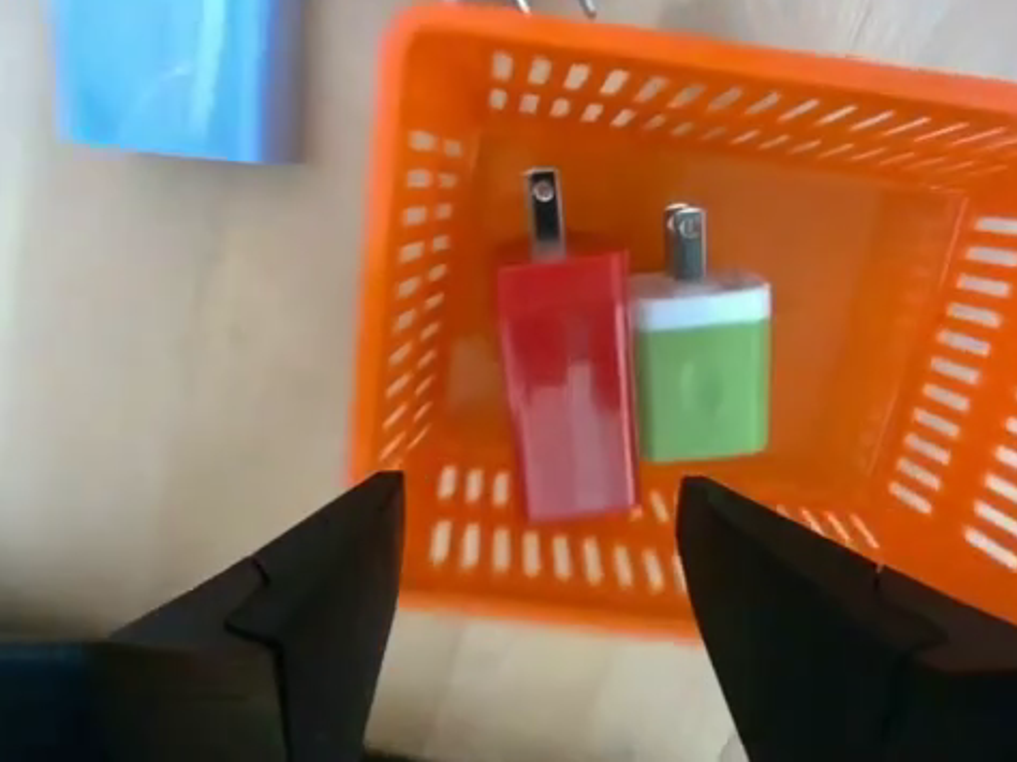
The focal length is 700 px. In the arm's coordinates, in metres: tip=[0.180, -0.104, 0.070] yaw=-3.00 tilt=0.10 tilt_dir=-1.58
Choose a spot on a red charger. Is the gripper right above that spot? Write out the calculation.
Red charger: pixel (563, 381)
Spot straight below the gripper: (521, 434)
Gap right in the image ≈ 0.009 m
Gap up in the image ≈ 0.011 m
Image right, in the arm's axes = (cos(yaw), sin(yaw)) = (cos(-3.00), sin(-3.00)) = (-0.990, -0.141)
Image up, in the arm's axes = (-sin(yaw), cos(yaw)) = (0.141, -0.990)
Move = gap right · image right + gap up · image up = 0.009 · (-0.990, -0.141) + 0.011 · (0.141, -0.990) = (-0.007, -0.012) m
Goal = tip + move = (0.180, -0.104) + (-0.007, -0.012) = (0.173, -0.116) m
Distance to move = √((-0.007)² + (-0.012)²) = 0.014 m
Lined up (within 0.02 m)? 0.014 < 0.02, so yes
